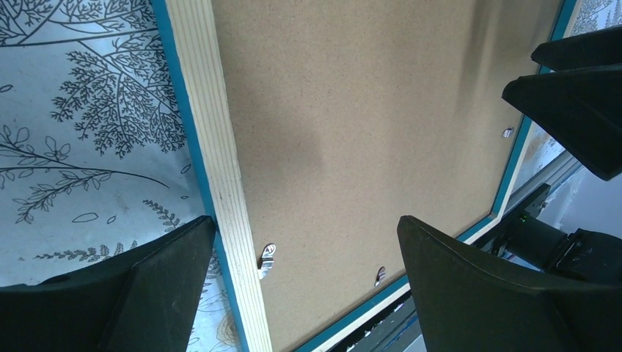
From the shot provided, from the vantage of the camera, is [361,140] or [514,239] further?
[514,239]

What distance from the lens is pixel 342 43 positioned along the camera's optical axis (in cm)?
15.5

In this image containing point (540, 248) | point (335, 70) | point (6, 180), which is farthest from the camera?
point (540, 248)

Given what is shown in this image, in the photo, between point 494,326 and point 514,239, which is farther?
point 514,239

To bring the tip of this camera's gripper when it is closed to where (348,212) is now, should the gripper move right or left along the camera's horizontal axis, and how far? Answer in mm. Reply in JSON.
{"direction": "right", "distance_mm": 26}

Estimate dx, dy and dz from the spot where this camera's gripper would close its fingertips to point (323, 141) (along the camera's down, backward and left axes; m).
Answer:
(-0.040, -0.026, -0.008)

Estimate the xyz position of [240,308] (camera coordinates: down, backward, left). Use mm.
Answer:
(76, -184, 42)

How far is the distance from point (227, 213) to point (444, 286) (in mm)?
99

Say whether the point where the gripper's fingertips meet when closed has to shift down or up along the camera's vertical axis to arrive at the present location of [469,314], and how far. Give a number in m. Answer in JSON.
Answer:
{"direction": "down", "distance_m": 0.018}

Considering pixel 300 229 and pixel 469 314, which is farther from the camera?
pixel 300 229

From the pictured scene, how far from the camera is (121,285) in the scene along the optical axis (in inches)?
2.96

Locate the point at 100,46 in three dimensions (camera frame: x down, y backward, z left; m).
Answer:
(-0.046, -0.107, 0.073)

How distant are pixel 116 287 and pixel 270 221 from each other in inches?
4.16

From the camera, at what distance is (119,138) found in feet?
0.40

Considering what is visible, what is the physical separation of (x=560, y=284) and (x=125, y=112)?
142 millimetres

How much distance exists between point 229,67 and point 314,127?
0.06 m

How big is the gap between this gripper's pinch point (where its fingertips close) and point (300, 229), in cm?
4.7

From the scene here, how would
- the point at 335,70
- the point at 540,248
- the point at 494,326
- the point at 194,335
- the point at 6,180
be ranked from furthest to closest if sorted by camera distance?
1. the point at 540,248
2. the point at 194,335
3. the point at 335,70
4. the point at 6,180
5. the point at 494,326

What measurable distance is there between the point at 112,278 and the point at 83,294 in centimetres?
1.1

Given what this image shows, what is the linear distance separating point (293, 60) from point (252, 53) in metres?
0.02

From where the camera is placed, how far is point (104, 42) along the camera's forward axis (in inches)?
4.22

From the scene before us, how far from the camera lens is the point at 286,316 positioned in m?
0.23

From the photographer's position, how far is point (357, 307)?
0.28m

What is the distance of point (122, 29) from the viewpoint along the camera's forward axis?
4.27 inches

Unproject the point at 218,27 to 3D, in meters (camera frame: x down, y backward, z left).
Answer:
(-0.058, -0.120, 0.036)

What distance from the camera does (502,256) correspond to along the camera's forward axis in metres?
0.49

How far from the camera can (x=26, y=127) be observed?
0.10 m
